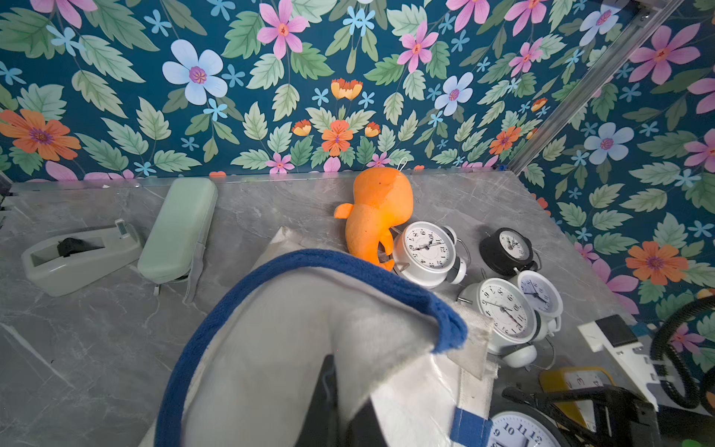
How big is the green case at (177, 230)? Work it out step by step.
Actual size ≈ 16.9 cm
Edge pixels: (166, 283), (188, 178)
Size in the image = sqrt((188 - 166)^2 + (283 - 178)^2) = 107 px
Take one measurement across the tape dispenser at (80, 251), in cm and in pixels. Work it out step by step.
Actual size ≈ 7.1 cm
Edge pixels: (74, 232), (91, 283)
Size in the image = sqrt((91 - 74)^2 + (283 - 232)^2) = 54 px
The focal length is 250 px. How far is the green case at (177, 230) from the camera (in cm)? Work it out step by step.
Distance from the camera = focal length * actual size / size in the image = 250 * 16.9 / 107 = 39.5 cm
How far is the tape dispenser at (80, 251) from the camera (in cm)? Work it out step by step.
Distance from the camera = focal length * actual size / size in the image = 250 * 7.1 / 54 = 32.9 cm
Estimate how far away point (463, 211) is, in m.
0.62
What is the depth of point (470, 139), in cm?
64.7
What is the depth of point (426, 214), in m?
0.58
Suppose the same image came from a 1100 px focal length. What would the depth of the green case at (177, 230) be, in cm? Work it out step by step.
Distance from the camera = focal length * actual size / size in the image = 1100 * 16.9 / 107 = 173.7 cm
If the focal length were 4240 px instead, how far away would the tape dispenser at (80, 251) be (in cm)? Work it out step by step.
Distance from the camera = focal length * actual size / size in the image = 4240 * 7.1 / 54 = 557.5 cm
